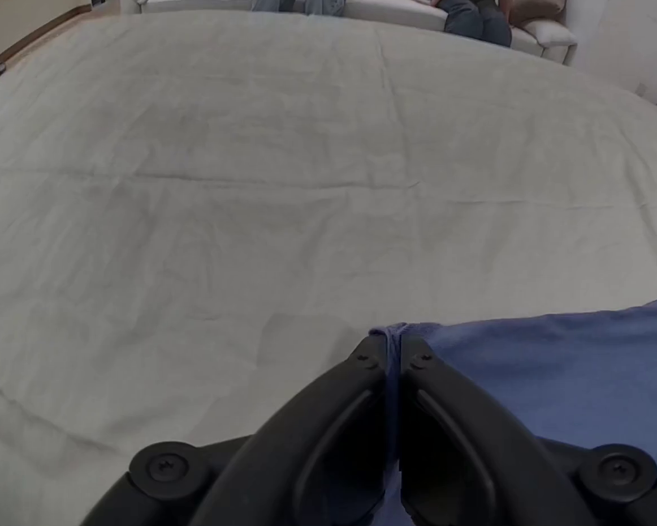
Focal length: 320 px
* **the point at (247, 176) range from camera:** 26.1 centimetres
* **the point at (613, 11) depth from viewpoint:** 78.1 centimetres
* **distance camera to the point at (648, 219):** 25.7 centimetres
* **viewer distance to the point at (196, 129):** 29.5 centimetres
